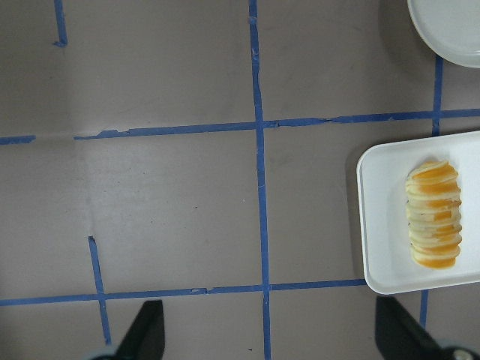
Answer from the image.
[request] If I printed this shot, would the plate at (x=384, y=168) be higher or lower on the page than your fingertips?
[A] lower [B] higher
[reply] B
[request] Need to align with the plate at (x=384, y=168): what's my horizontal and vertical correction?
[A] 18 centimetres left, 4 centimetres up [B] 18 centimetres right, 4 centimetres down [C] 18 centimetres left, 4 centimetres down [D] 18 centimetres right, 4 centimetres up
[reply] D
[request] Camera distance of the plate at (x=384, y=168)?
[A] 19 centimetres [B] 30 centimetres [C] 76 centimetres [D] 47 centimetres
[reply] D
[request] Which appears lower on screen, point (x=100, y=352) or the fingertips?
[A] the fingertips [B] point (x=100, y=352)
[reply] B
